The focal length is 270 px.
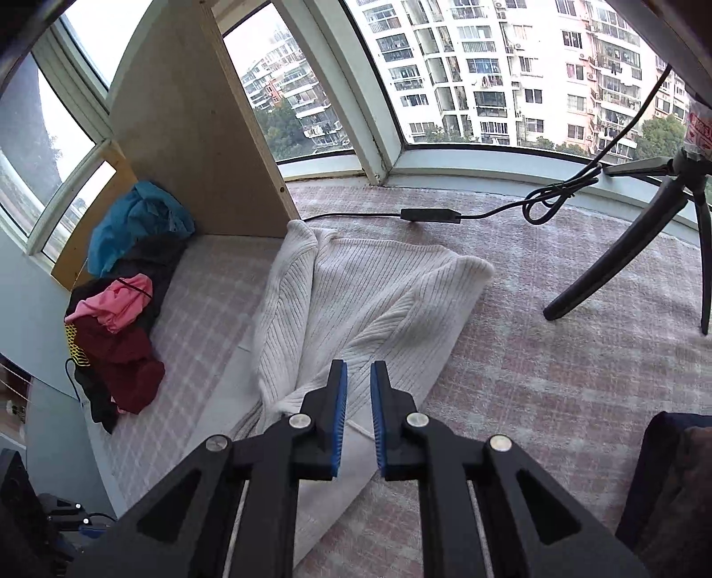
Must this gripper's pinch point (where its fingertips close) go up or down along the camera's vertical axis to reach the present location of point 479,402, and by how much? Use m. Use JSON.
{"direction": "down", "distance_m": 0.042}

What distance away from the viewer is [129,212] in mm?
449

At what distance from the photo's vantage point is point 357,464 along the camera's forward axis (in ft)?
0.565

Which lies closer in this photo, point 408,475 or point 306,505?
point 408,475

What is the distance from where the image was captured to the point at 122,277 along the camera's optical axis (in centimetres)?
38.4

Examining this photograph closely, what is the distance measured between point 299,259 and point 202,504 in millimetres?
261

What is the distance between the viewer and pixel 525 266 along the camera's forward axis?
0.216 meters

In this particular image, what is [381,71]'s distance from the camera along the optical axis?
9.78 inches

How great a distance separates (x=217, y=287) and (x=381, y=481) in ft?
1.137

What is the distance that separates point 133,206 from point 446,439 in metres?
0.717

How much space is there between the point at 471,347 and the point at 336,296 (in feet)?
0.458

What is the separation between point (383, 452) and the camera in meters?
0.070

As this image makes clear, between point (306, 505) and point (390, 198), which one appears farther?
point (390, 198)

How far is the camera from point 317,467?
65mm

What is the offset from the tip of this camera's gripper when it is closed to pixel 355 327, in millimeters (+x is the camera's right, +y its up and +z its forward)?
(-3, 7, 115)

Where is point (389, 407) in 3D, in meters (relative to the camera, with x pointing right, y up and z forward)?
(0.011, -0.038, 0.087)

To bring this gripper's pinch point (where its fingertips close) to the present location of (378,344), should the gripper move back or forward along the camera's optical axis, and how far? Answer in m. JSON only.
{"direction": "forward", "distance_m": 0.089}

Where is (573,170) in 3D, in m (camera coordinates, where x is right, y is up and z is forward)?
(0.264, 0.151, 0.228)

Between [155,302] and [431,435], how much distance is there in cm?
53.6

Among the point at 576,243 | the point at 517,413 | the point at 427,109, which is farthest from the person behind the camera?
the point at 427,109

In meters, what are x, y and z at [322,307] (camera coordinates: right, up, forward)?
(-0.035, -0.013, 0.273)

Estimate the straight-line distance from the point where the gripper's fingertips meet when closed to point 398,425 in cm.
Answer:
5.3

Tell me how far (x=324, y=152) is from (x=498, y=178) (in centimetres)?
29.0

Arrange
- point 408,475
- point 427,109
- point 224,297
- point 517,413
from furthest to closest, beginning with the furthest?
point 224,297 → point 427,109 → point 517,413 → point 408,475

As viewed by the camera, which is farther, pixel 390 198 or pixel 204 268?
pixel 204 268

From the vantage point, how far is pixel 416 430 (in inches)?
2.86

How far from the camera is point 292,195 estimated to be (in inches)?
17.09
